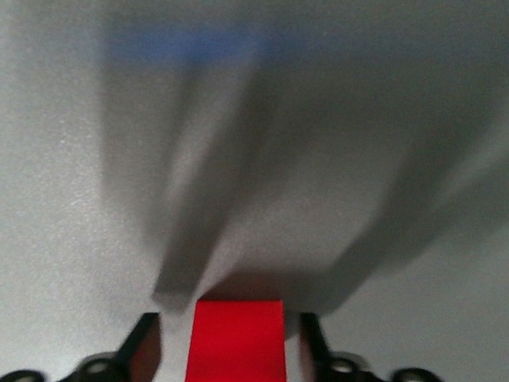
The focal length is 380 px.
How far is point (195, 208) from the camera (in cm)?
12.1
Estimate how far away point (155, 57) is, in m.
0.09
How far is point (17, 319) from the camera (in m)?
0.16
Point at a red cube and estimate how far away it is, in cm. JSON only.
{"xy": [236, 378], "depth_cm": 11.9}
